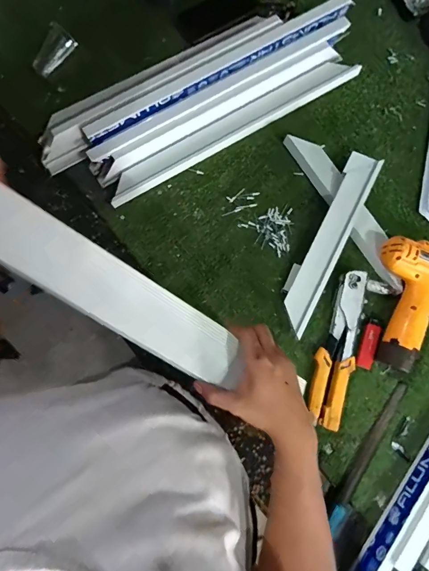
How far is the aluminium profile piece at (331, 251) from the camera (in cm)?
53.7
